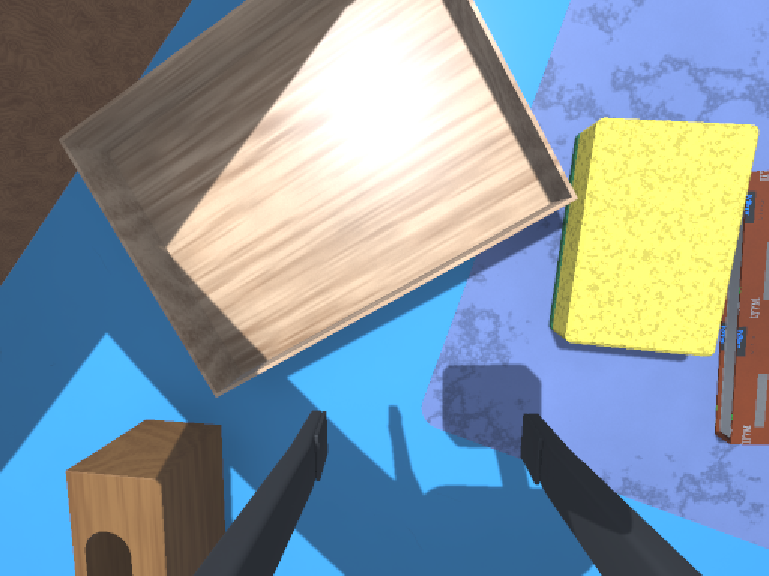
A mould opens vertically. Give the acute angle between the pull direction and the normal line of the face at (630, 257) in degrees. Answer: Approximately 0 degrees
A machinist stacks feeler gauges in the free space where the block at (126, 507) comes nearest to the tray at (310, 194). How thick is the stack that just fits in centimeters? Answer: Approximately 3.8cm
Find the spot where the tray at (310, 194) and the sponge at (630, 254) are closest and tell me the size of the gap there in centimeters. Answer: Approximately 0.5cm
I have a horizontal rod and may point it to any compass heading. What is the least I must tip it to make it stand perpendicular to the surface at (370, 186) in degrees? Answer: Approximately 90 degrees
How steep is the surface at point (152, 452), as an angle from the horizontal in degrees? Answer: Approximately 90 degrees
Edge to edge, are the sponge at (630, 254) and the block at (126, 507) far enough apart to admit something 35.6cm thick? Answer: No
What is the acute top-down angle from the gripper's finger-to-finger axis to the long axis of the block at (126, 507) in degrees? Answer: Approximately 89 degrees
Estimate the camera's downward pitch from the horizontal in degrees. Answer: Approximately 80 degrees
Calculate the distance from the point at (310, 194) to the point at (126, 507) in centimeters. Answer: Approximately 19.6cm
